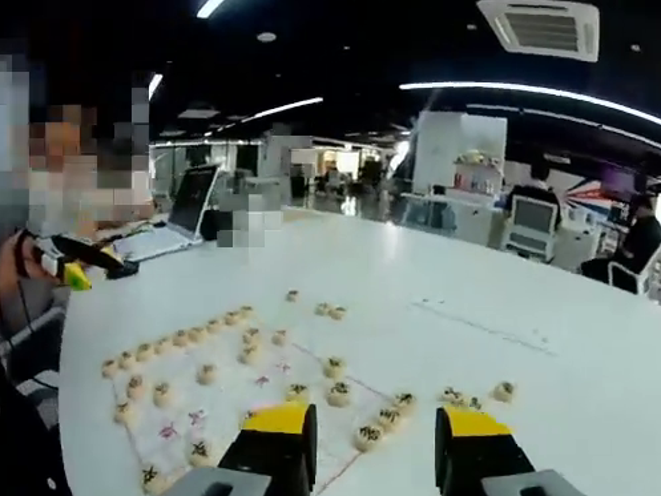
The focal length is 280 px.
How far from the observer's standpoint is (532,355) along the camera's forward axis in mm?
303

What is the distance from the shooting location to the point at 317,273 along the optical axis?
609mm

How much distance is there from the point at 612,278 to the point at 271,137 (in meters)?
6.046

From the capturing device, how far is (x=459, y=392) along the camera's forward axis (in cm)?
24.4

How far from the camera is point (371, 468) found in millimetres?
175

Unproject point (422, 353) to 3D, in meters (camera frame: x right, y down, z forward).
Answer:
(0.118, 0.137, 0.334)

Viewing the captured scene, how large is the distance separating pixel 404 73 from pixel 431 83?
0.432 metres

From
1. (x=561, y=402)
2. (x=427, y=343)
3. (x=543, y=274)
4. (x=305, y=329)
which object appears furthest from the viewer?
(x=543, y=274)

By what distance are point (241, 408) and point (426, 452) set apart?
182 millimetres

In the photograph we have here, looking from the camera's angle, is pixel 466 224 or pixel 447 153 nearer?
pixel 466 224

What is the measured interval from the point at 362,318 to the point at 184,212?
772 mm

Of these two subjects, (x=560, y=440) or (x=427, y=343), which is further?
(x=427, y=343)

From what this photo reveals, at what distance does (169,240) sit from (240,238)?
0.803ft

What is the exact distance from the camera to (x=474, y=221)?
112.28 inches

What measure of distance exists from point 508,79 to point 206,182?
3863 mm

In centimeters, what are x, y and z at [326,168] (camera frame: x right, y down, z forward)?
(-11.3, -163.5, 562.0)

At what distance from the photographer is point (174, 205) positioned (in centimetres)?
99.1

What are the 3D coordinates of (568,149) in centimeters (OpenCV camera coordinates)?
(437.3, -207.0, 368.4)

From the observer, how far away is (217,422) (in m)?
0.217

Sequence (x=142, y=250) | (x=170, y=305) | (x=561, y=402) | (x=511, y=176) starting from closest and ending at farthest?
(x=561, y=402)
(x=170, y=305)
(x=142, y=250)
(x=511, y=176)

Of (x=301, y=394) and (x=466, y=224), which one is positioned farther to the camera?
(x=466, y=224)

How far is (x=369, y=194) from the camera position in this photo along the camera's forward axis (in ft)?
17.558

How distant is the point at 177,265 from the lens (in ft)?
2.078
